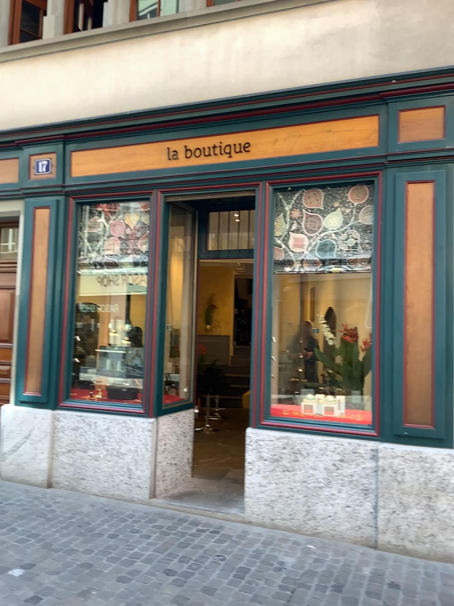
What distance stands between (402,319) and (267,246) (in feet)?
4.09

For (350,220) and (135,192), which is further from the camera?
(135,192)

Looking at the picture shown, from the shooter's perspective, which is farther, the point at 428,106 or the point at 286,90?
the point at 286,90

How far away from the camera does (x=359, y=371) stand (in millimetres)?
4992

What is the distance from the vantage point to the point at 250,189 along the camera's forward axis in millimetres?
4406

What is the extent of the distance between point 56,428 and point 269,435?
211cm

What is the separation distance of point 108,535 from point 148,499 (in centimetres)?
75

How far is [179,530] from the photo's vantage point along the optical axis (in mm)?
3885

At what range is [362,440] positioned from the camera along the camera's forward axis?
3.88 meters

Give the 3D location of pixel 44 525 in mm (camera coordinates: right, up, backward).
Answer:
(-1405, -1720, -3875)

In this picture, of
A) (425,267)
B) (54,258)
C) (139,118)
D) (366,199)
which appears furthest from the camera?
(54,258)

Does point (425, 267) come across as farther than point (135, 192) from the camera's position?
No

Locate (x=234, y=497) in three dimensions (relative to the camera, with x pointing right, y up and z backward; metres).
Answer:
(0.06, -1.76, -4.54)

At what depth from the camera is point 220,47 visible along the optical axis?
453cm

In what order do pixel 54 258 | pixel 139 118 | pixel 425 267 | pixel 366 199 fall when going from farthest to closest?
pixel 54 258 > pixel 139 118 > pixel 366 199 > pixel 425 267

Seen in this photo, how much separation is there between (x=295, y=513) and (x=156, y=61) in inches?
165

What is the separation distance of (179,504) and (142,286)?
2026mm

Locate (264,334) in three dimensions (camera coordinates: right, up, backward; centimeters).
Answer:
(31, -27, -425)

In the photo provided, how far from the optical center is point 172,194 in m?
4.66

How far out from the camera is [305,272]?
4.36 meters

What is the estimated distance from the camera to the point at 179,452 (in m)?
4.75

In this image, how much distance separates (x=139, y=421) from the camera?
461 cm

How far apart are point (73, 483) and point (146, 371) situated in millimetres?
1255
